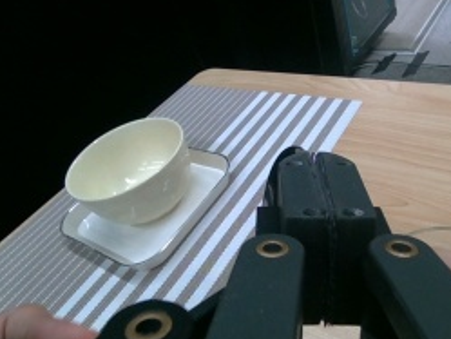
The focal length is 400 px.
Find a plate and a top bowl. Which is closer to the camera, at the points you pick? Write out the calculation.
Plate: pixel (140, 245), depth ≈ 37.9 cm
Top bowl: pixel (129, 174), depth ≈ 43.8 cm
Comparison: 37.9 < 43.8
Closer: plate
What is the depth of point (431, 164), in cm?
36.4
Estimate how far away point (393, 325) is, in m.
0.061
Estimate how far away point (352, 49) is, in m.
1.666
